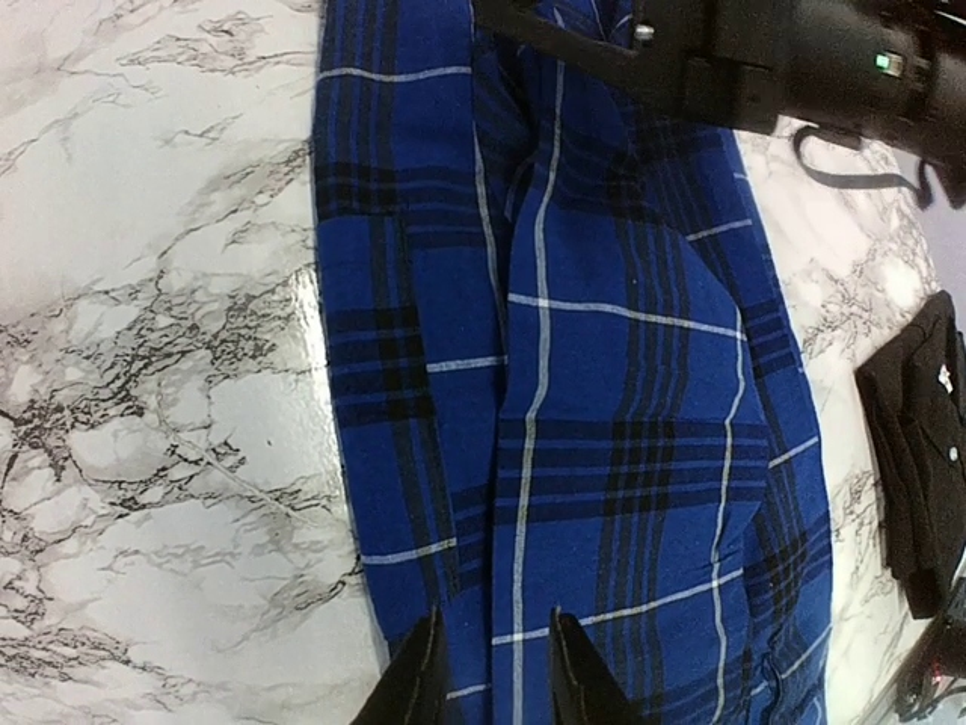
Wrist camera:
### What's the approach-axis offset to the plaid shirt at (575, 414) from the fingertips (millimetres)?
101

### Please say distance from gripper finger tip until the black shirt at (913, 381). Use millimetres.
396

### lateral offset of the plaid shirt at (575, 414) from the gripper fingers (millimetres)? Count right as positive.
30

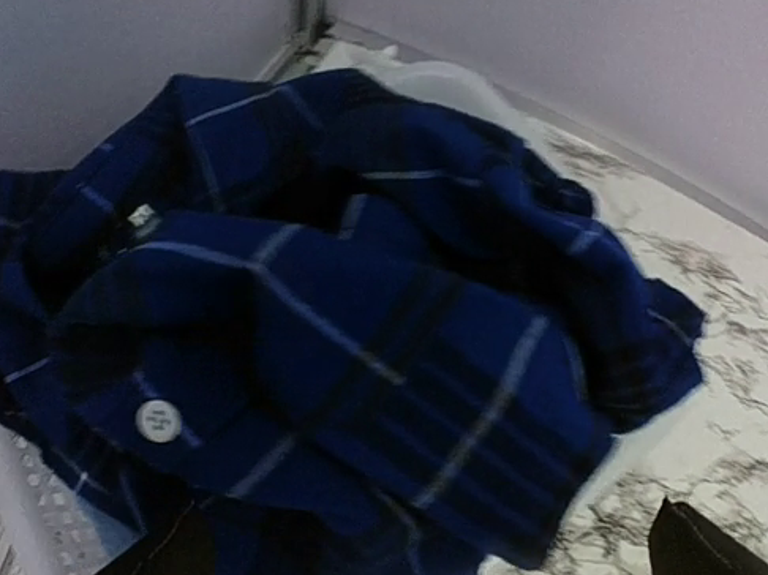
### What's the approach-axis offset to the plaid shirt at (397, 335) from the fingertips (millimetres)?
66

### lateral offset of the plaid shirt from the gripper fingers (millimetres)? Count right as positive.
-10

